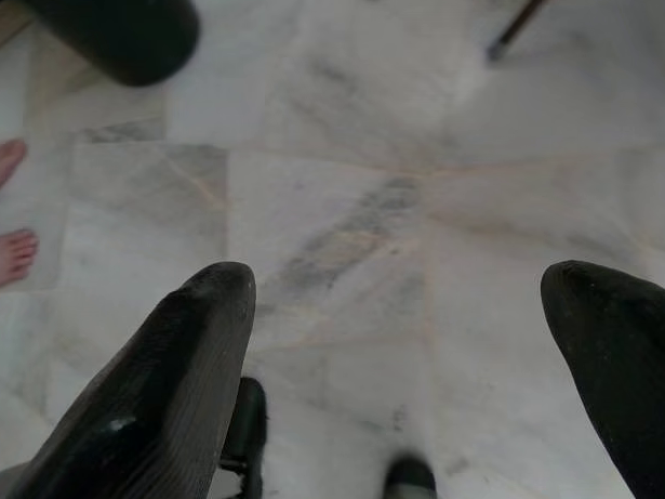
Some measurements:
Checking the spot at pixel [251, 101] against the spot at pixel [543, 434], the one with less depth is the spot at pixel [543, 434].
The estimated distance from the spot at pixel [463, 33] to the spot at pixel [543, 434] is 28 inches.
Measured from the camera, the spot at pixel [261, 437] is 26 inches away.
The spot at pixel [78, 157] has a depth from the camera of 34 inches.
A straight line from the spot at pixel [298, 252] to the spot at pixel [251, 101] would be 13 inches long.
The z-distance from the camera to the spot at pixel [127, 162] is 34 inches.
